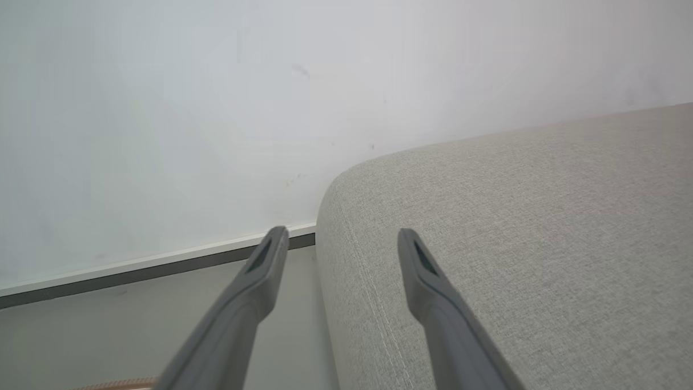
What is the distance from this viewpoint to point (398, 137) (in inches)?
25.73

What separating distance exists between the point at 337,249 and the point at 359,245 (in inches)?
1.50

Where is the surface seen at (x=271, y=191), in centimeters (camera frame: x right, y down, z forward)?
(-17.8, -0.8, 65.4)

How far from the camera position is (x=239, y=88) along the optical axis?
1.758ft

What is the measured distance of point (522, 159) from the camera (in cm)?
31.1

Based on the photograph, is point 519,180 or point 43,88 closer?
point 519,180

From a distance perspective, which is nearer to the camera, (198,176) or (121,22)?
(121,22)

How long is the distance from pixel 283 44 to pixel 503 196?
0.45 m

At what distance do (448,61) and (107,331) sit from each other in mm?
934

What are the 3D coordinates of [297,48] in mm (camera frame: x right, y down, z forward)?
(-90, -265, 525)

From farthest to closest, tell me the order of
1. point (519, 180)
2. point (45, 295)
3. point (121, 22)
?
point (45, 295)
point (121, 22)
point (519, 180)

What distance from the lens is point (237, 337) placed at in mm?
65

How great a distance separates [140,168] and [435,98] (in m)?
0.64

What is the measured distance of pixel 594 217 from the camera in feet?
0.72

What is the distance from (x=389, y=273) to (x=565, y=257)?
131 mm

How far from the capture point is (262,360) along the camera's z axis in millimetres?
498

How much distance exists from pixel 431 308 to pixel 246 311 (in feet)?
0.17

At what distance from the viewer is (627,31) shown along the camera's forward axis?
2.031 feet

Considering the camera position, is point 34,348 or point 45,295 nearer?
point 34,348

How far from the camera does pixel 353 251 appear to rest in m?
0.28

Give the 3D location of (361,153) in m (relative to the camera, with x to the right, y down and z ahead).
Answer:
(0.032, -0.095, 0.654)

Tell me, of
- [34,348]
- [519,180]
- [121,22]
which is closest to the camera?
[519,180]

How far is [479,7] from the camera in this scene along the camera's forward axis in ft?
1.79
